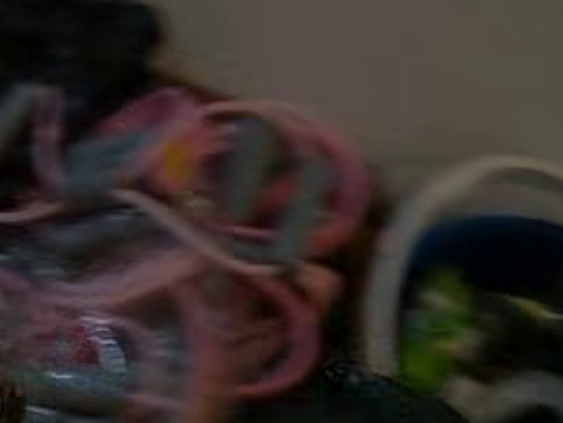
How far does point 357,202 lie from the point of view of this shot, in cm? approx. 74.3 cm
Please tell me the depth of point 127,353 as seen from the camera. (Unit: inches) approx. 24.4 in
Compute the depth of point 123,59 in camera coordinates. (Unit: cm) approx. 78.6 cm
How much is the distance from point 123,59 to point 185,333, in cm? approx. 27.8 cm
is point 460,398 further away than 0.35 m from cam yes
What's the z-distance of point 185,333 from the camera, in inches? approx. 25.2 in
